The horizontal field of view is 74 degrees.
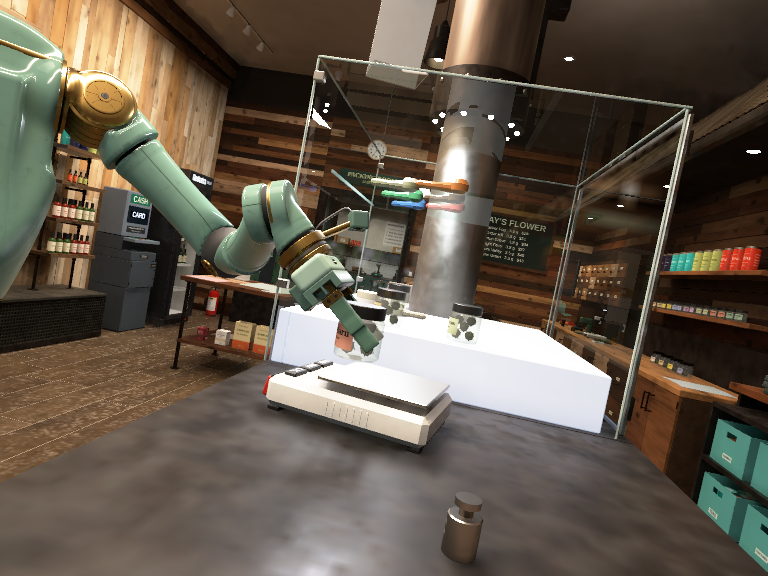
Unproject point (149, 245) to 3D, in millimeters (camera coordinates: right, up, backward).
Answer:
(-2845, 516, -6176)

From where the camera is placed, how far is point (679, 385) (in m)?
2.978

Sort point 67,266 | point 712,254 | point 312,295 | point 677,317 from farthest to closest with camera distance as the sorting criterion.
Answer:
point 67,266 > point 677,317 > point 712,254 > point 312,295

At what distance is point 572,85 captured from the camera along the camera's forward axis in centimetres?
623.8

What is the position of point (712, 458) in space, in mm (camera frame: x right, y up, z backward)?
(1664, -864, -2580)

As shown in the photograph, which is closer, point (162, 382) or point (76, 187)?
point (162, 382)

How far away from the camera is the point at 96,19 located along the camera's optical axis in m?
5.060

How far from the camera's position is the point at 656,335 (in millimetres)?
4404

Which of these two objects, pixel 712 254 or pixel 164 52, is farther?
pixel 164 52

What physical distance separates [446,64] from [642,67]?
5072 mm

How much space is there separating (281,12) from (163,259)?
3.179 meters

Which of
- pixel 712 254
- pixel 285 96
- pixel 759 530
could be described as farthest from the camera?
pixel 285 96

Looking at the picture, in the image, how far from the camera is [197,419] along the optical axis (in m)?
0.598

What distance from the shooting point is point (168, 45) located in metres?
6.236

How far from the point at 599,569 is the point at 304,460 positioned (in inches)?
11.57

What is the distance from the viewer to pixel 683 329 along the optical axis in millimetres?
4001

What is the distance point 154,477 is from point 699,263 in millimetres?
4000

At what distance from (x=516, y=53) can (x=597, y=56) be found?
481.3cm

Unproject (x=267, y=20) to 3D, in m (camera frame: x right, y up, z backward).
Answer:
(-1.382, 3.172, -6.038)

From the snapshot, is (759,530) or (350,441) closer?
(350,441)

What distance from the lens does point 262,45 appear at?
662.1cm

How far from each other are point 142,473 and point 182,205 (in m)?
0.533

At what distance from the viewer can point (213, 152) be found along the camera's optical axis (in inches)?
306.87
